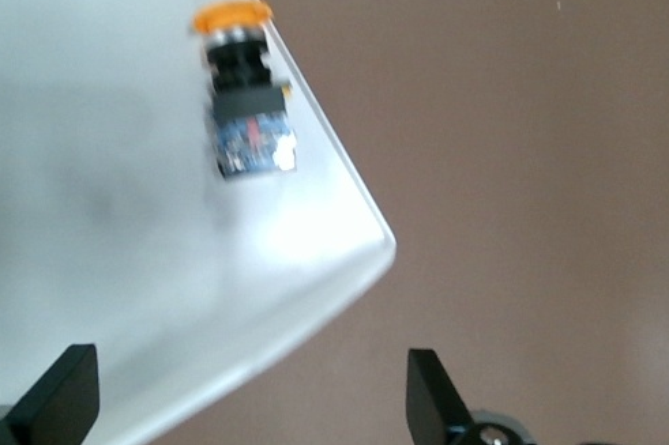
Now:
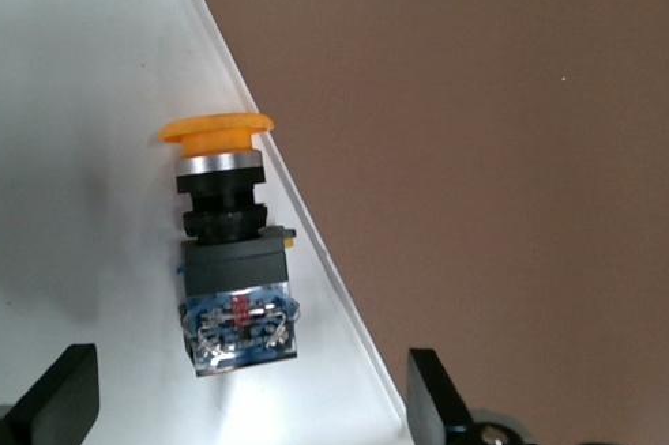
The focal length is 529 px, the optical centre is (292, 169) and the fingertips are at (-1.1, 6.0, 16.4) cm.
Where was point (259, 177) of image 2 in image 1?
[263, 48]
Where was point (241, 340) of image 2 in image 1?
[255, 154]
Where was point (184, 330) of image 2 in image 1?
[216, 154]
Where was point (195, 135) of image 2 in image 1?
[216, 17]
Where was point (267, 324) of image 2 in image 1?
[273, 144]
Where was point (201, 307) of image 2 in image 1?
[225, 136]
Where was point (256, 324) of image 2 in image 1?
[266, 144]
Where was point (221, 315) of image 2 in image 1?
[239, 136]
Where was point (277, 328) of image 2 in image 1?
[280, 147]
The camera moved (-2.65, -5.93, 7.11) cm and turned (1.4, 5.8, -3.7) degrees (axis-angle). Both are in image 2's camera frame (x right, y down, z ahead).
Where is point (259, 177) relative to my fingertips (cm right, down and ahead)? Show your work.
Same point in image 1: (263, 48)
Lens distortion: small
With the camera's turn undone = (263, 48) rotated by (-1.4, -5.8, 3.7) degrees = (217, 57)
Disparity in y = 57 − 177 = -120 px
Pixels from centre = 57 − 169 = -112 px
Depth = (focal length × move down − pixels from centre × move ahead) / disparity = (529 × (-5.93) − (-112) × 7.11) / (-120) = (-3136.97 − (-796.32)) / (-120) = -2340.65 / (-120) = 19.5 cm
Right of the camera = (x − centre x) × depth / focal length = (259 − 292) × 19.5 / 529 = -1.2 cm
Down from the camera = (y − centre y) × depth / focal length = (177 − 169) × 19.5 / 529 = 0.3 cm
Offset = (right, down, depth) − fingertips = (-1.2, 0.3, 19.5) − (-1.1, 6.0, 16.4) = (-0.1, -5.7, 3.1) cm
Between the fingers? no
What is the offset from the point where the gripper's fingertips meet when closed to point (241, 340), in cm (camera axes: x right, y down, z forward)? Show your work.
Same point in image 1: (255, 154)
Lens distortion: small
With the camera's turn undone = (255, 154) rotated by (-1.4, -5.8, 3.7) degrees = (201, 163)
Disparity in y = 163 − 340 = -177 px
Pixels from centre = 163 − 169 = -6 px
Depth = (focal length × move down − pixels from centre × move ahead) / disparity = (529 × (-5.93) − (-6) × 7.11) / (-177) = (-3136.97 − (-42.66)) / (-177) = -3094.31 / (-177) = 17.5 cm
Right of the camera = (x − centre x) × depth / focal length = (241 − 292) × 17.5 / 529 = -1.7 cm
Down from the camera = (y − centre y) × depth / focal length = (340 − 169) × 17.5 / 529 = 5.7 cm
Offset = (right, down, depth) − fingertips = (-1.7, 5.7, 17.5) − (-1.1, 6.0, 16.4) = (-0.6, -0.3, 1.1) cm
Between the fingers? maybe
